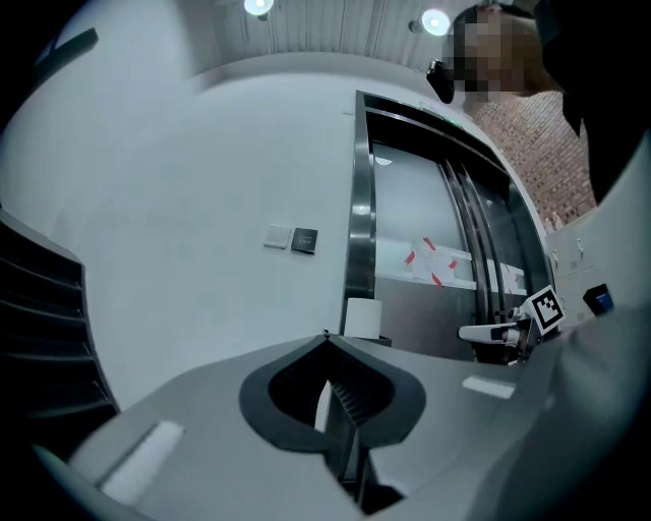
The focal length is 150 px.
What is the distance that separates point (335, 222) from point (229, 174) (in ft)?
1.92

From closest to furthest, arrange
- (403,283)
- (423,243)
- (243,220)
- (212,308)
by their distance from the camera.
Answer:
(212,308) → (243,220) → (403,283) → (423,243)

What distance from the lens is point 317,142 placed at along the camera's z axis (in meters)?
0.74

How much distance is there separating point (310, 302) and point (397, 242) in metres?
0.58

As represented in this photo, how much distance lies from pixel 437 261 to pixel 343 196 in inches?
25.48

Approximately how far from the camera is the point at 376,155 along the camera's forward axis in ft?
3.43

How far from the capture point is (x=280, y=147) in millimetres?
714

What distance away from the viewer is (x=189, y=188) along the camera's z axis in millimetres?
600

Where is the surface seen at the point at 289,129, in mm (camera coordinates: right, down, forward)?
(-222, -818, 788)

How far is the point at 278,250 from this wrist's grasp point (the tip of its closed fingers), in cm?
46.1

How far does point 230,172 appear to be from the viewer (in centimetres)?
63.7

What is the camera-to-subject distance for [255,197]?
59.1 cm

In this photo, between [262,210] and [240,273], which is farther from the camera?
[262,210]

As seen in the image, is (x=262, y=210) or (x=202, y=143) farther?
(x=202, y=143)

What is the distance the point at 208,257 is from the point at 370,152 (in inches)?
50.87

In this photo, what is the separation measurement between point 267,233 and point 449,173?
1.53 meters

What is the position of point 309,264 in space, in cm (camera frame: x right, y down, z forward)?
(-5.1, 1.7, 52.3)

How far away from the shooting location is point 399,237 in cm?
79.5

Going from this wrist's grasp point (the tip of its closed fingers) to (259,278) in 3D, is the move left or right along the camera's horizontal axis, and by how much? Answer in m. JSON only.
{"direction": "left", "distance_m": 0.226}

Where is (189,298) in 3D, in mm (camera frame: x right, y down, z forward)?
(-492, 145, 445)

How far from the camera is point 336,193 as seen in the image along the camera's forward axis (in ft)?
2.05

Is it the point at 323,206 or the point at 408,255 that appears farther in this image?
the point at 408,255

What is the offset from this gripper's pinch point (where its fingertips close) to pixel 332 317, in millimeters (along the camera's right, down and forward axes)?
(16, 134, 358)

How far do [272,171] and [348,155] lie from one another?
1.326 ft

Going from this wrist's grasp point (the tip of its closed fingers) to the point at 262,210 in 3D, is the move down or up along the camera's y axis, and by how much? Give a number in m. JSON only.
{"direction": "up", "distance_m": 0.250}

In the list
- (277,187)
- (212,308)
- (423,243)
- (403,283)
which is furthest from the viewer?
(423,243)

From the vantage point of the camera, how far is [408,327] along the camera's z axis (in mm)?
635
